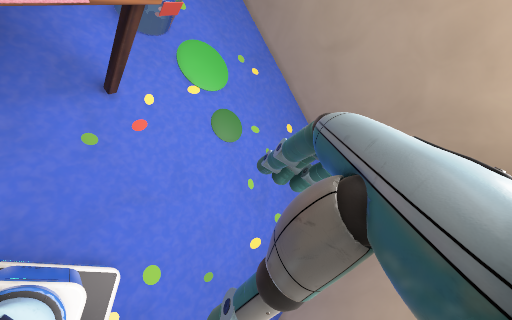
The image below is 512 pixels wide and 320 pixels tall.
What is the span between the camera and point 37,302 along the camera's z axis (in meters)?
0.514

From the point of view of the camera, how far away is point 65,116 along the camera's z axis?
1.224 m

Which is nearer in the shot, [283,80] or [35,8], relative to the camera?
[35,8]

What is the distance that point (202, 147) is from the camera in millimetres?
1667

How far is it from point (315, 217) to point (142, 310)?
1490 millimetres

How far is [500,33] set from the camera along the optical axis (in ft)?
4.586

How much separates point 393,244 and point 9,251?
4.797ft

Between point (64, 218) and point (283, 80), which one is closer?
point (64, 218)

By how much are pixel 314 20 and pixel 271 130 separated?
3.306 ft

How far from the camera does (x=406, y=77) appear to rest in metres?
1.786

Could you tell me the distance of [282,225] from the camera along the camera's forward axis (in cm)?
9.8

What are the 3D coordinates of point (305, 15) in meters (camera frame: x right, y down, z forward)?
(0.432, -1.262, 2.051)

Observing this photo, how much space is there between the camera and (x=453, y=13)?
148.3 cm

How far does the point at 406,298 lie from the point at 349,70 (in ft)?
7.389

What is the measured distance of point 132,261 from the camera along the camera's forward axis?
4.075 ft

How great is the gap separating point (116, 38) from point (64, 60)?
0.518 meters

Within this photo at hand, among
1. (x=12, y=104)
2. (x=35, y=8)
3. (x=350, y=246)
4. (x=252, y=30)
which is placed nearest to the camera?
(x=350, y=246)

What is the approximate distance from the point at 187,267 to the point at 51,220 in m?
0.721

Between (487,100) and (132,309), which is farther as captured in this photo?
(487,100)

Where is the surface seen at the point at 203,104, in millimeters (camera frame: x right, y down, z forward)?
(-395, -417, 1764)

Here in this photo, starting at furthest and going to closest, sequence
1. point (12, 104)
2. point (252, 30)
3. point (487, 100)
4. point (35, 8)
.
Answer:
point (252, 30)
point (487, 100)
point (35, 8)
point (12, 104)

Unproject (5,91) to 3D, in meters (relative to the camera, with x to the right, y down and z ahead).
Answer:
(-1.181, -0.323, 1.107)

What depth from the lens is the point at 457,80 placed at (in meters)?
1.610
